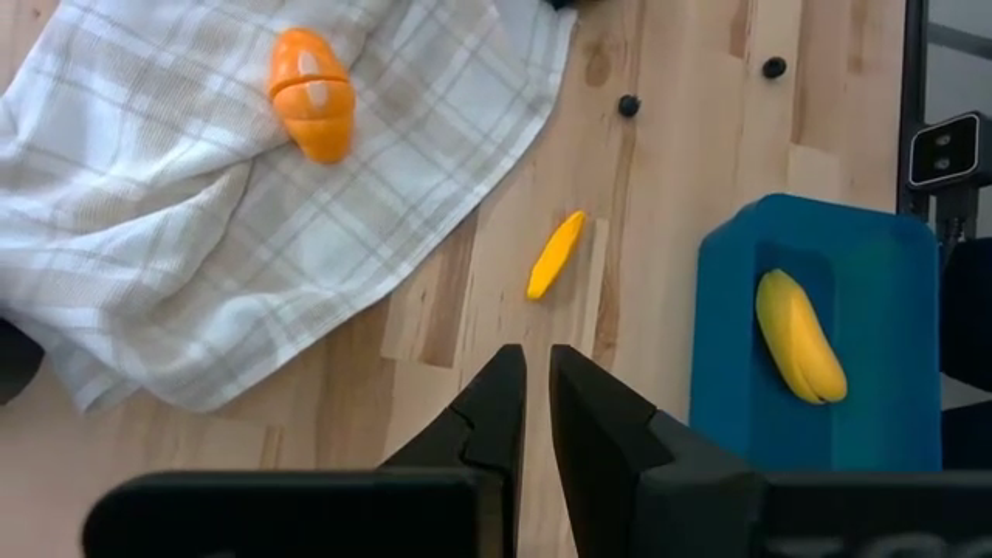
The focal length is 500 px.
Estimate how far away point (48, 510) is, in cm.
26.3
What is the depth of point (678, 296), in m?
0.34
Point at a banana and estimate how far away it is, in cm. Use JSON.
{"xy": [811, 371], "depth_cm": 31.8}
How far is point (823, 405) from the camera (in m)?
0.35
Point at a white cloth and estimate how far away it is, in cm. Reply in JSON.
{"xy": [197, 247], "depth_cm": 26.4}
